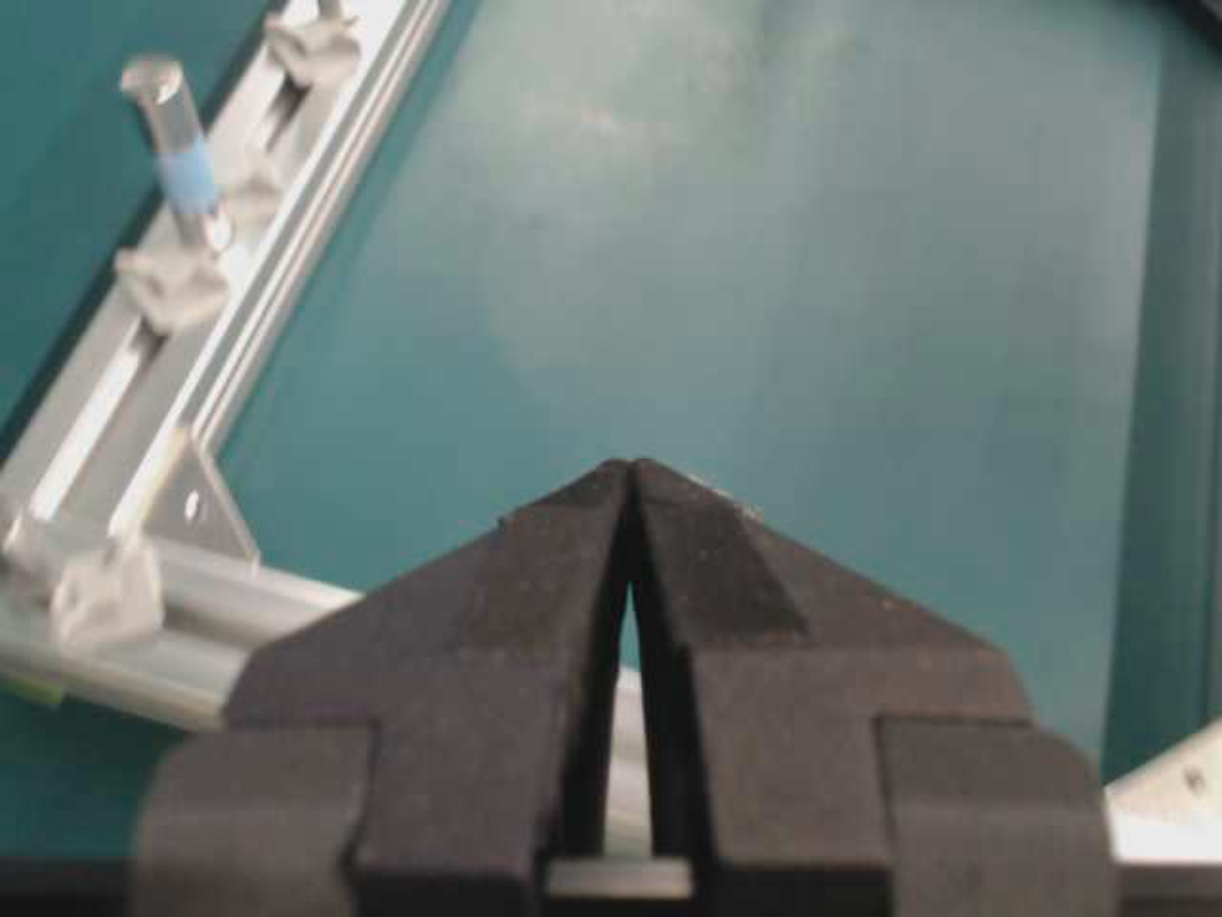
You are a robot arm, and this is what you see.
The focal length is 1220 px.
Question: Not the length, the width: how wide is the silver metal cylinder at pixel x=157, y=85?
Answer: 0.011m, roughly.

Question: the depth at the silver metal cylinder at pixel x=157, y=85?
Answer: The depth is 0.243m.

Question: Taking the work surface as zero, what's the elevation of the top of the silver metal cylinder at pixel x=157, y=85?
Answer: Its top is 0.081m up.

